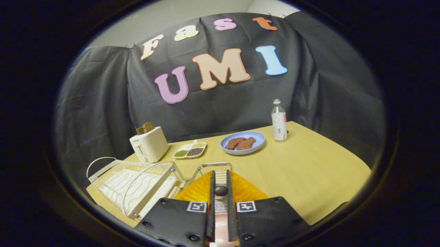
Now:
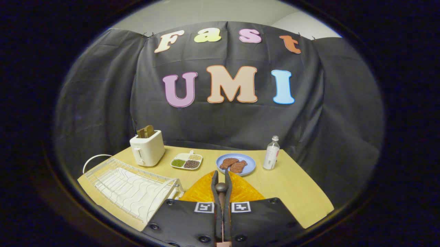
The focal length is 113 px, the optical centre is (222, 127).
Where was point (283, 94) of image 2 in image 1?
[273, 65]
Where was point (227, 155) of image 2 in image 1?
[232, 136]
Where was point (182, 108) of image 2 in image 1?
[178, 103]
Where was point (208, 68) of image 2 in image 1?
[193, 59]
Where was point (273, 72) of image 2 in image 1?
[257, 49]
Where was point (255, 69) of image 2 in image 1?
[238, 50]
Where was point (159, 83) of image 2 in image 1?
[152, 85]
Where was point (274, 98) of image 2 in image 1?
[266, 71]
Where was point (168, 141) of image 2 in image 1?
[173, 139]
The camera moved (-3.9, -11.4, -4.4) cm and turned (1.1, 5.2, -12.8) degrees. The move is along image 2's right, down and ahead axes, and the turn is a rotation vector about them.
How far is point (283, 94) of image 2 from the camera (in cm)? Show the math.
Match in image 1: (273, 65)
Lens distortion: too large to triangulate
Estimated depth ≈ 72.3 cm
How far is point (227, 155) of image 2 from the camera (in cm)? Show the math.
Match in image 1: (232, 136)
Lens distortion: too large to triangulate
Estimated depth ≈ 61.8 cm
